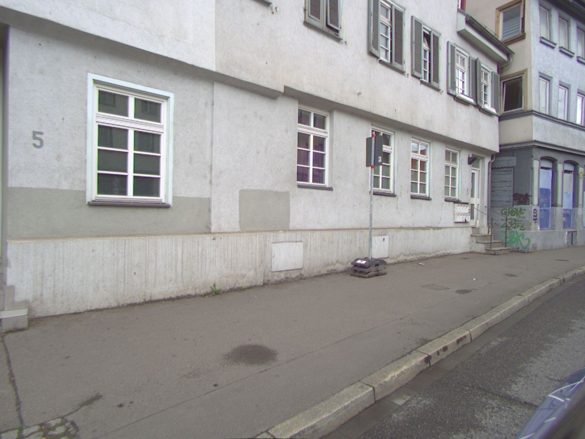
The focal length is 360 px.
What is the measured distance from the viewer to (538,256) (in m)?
11.9

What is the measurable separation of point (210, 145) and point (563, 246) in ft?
49.5

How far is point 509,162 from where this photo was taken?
14.5 m

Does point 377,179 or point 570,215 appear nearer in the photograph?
point 377,179

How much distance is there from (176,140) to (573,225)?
17008 millimetres

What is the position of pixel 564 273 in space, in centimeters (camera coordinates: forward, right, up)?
(900, 636, -122)

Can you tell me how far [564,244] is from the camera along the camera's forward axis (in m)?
15.0

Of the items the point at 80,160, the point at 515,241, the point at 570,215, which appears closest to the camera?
the point at 80,160

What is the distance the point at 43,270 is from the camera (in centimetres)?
421

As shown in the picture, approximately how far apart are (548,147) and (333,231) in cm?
1104

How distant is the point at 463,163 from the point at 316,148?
6.92 meters

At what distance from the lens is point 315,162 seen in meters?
8.25

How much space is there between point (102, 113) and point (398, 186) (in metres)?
7.52

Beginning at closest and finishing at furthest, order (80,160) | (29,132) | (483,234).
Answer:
(29,132)
(80,160)
(483,234)

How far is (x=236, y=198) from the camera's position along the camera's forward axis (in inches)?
247

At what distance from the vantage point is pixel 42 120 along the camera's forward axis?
14.1ft

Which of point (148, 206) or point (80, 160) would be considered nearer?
point (80, 160)

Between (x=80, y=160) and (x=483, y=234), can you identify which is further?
(x=483, y=234)

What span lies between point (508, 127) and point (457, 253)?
19.0 ft

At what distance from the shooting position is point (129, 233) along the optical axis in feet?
16.6

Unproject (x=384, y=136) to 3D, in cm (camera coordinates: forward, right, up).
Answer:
(961, 236, 207)

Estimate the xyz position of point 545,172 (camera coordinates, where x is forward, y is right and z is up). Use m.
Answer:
(14.54, 9.63, 1.74)

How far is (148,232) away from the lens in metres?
5.25
